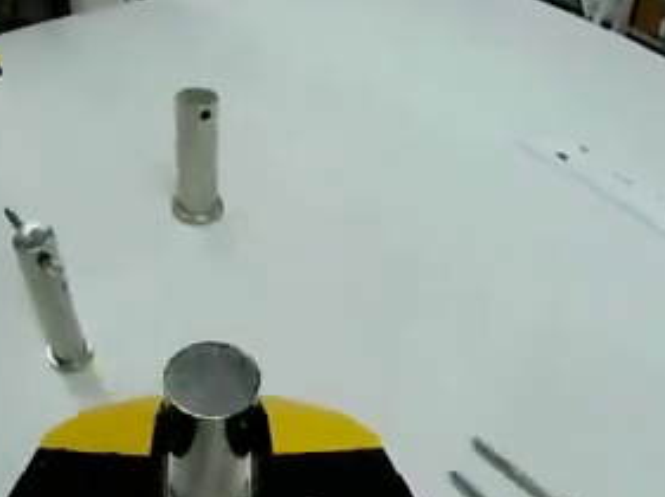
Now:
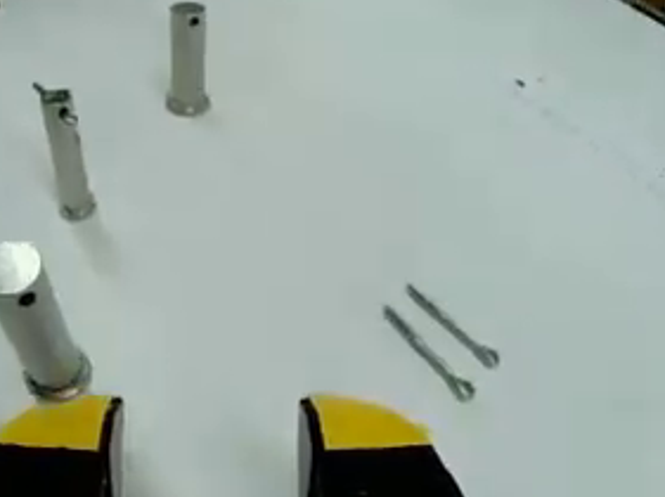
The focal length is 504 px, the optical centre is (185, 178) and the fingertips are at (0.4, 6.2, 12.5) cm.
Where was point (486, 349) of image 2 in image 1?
out of view
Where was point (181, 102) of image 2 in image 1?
[190, 210]
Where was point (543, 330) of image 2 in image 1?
[603, 456]
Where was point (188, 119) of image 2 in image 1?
[199, 229]
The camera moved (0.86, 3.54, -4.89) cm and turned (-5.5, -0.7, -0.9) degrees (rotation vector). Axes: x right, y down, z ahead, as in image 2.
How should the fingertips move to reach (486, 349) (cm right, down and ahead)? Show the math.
In image 1: out of view, so can't triangulate
Depth by eye ≈ 16.8 cm
Right of the camera ≈ 12.1 cm
Down from the camera ≈ 6.9 cm
Offset = (right, down, depth) - fingertips = (12.1, 6.9, 16.8) - (0.4, 6.2, 12.5) = (11.7, 0.7, 4.3) cm
If I closed now, would that point be between the fingertips? no
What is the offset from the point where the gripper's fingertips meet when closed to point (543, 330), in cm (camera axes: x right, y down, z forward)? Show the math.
In image 1: (603, 456)
Lens distortion: too large to triangulate
Depth by eye ≈ 17.2 cm
Right of the camera ≈ 15.7 cm
Down from the camera ≈ 6.6 cm
Offset = (right, down, depth) - fingertips = (15.7, 6.6, 17.2) - (0.4, 6.2, 12.5) = (15.3, 0.4, 4.7) cm
If I closed now, would that point be between the fingertips? no
